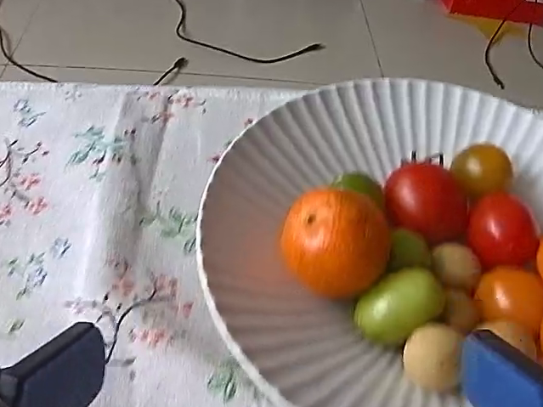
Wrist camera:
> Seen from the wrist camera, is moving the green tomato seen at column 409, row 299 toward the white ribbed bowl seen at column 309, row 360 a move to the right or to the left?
left
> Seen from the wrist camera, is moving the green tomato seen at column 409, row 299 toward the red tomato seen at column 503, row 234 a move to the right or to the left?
right
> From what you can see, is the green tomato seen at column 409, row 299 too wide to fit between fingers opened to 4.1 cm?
no
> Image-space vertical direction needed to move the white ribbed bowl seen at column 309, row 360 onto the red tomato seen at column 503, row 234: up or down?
up
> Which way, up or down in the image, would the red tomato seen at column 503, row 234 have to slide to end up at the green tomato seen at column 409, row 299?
down
